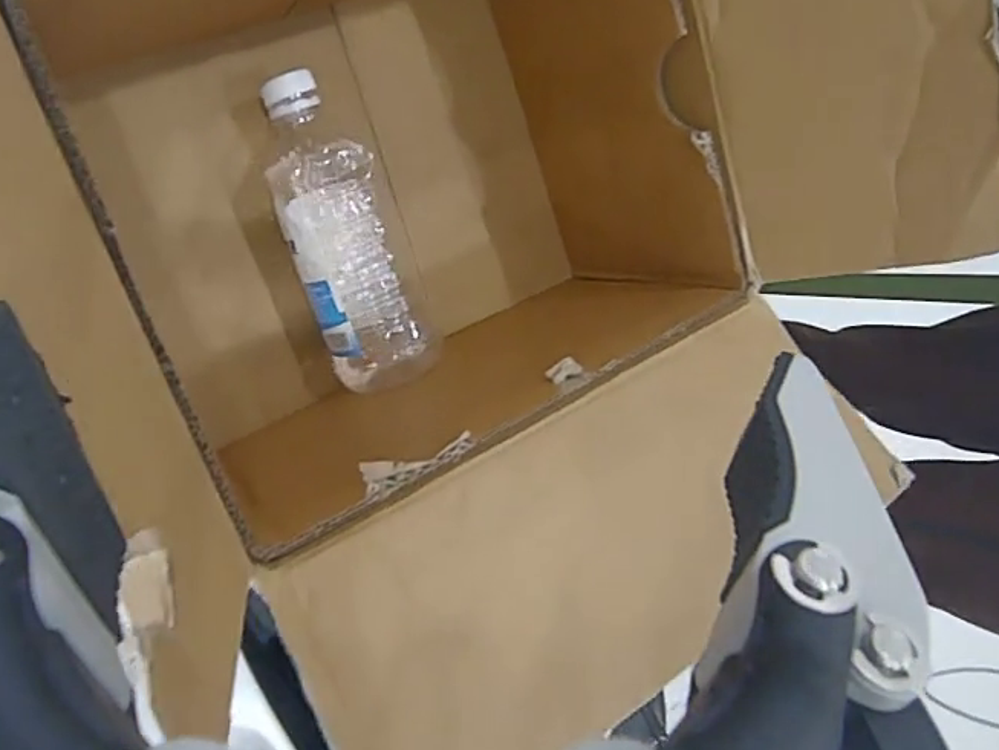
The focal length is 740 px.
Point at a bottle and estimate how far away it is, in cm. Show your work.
Position in the image: (323, 181)
Edge pixels: (288, 73), (392, 383)
Size in pixels = √((392 − 288)² + (383 − 73)²) = 327 px
Physical size ≈ 18.3 cm
Distance = focal length × physical size / size in pixels = 740 × 18.3 / 327 = 41.4 cm
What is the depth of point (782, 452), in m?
0.102
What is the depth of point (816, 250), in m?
0.375
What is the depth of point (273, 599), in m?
0.285
